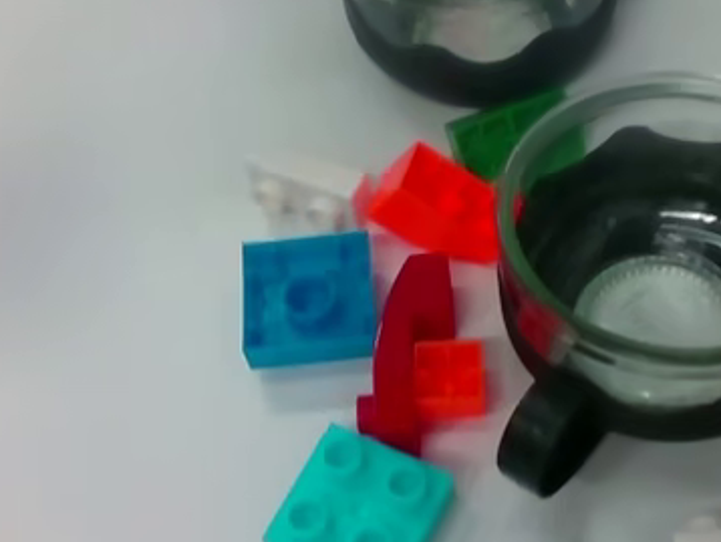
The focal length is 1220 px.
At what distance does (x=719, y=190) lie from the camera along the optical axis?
0.931 ft

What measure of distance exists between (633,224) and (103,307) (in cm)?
13.4

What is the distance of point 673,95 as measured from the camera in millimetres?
274

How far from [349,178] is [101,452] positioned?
0.090 m

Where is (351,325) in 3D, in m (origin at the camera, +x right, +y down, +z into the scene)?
(-0.002, 0.013, 0.289)

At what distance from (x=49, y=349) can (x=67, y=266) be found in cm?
2.5

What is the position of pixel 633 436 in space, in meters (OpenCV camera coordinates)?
(0.059, 0.035, 0.260)

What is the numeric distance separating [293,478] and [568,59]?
5.14 inches

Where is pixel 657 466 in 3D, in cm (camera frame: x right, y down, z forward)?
(6.6, 4.3, 26.8)

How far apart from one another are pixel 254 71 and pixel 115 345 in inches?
3.68

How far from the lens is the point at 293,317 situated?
0.292 meters

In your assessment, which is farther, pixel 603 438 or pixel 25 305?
pixel 25 305

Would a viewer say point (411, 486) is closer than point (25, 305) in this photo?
Yes

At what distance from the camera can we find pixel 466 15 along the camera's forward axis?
0.294 meters

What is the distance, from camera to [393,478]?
26.6 cm

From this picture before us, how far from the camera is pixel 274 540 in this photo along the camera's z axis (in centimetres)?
26.1

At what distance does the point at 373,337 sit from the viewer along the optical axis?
11.25 inches

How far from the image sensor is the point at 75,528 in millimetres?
279

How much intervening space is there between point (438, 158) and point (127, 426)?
0.099 metres

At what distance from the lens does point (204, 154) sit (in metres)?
0.337
